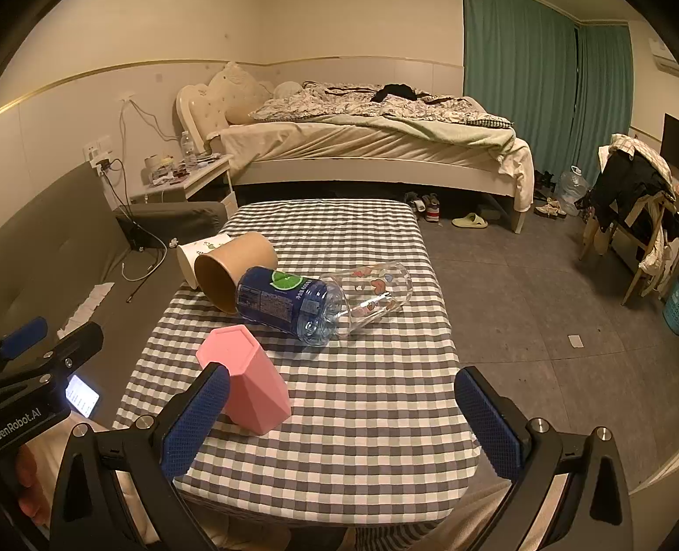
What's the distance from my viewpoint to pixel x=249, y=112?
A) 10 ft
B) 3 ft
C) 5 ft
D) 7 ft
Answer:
C
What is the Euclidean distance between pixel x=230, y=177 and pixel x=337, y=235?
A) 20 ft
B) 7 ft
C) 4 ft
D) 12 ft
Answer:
C
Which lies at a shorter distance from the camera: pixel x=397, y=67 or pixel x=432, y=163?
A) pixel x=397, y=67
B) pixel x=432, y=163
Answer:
B
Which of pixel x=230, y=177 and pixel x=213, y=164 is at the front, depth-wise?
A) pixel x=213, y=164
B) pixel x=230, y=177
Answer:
A
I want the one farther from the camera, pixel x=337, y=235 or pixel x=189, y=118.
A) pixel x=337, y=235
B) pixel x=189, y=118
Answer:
B
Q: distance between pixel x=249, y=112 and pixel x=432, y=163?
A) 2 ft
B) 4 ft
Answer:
B
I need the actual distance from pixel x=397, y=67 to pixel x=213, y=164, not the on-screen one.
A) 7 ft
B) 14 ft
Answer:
A
